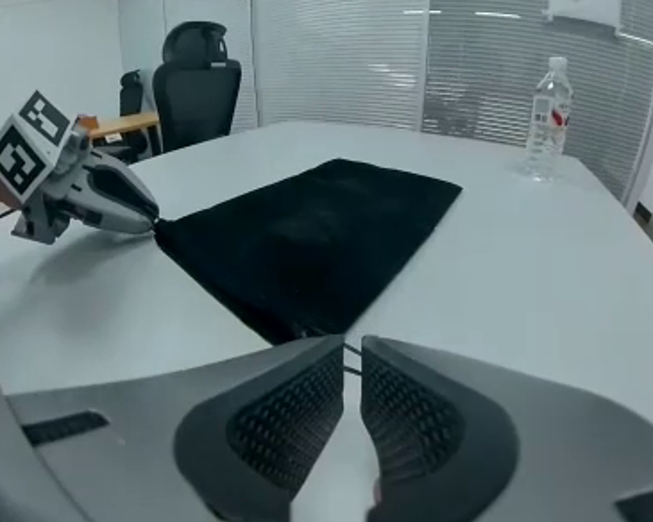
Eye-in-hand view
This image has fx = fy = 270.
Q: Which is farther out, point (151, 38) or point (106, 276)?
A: Point (151, 38)
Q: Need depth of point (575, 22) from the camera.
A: 533 mm
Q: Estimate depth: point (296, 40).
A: 1199 mm
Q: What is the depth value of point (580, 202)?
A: 326 mm
